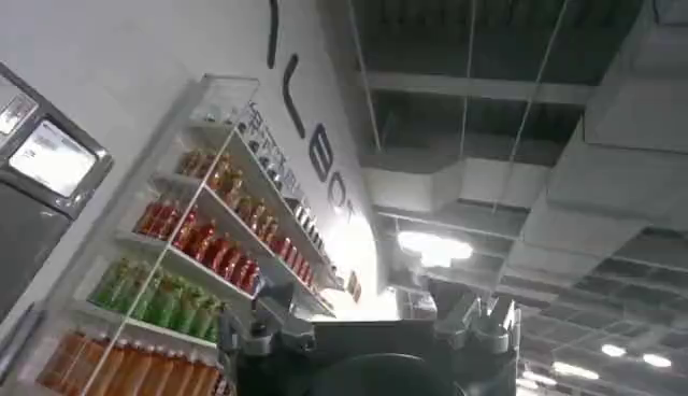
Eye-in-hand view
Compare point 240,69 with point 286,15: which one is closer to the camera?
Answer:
point 240,69
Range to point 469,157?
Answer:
14.6 ft
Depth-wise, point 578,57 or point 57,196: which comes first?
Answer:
point 57,196
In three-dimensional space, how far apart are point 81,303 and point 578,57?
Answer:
13.2 ft
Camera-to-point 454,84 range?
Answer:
11.7 ft
